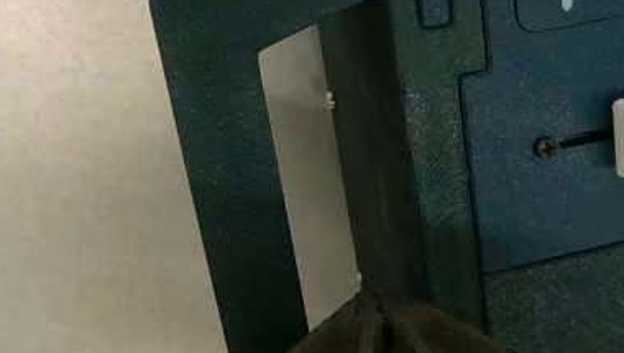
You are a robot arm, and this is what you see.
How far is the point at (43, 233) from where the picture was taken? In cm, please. 20.2 centimetres.
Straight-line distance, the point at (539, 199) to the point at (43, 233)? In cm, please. 13.8 centimetres.
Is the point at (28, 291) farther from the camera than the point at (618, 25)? Yes.
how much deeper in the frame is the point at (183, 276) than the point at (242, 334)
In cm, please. 8.2 centimetres.
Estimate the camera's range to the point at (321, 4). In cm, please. 11.7 centimetres.
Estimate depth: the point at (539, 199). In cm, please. 13.0 centimetres.
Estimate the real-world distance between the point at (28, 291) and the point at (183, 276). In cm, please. 4.4 centimetres.
